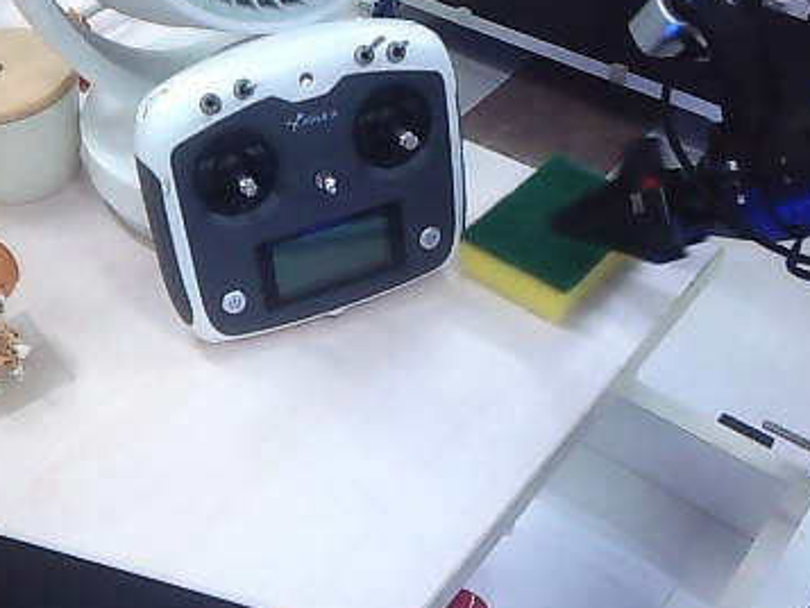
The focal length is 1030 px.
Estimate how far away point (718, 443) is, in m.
0.595
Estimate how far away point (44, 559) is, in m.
0.488
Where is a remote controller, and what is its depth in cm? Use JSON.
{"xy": [307, 182], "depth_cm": 53.3}
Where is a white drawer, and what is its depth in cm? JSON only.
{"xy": [681, 590], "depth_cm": 61.8}
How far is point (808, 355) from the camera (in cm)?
156.3
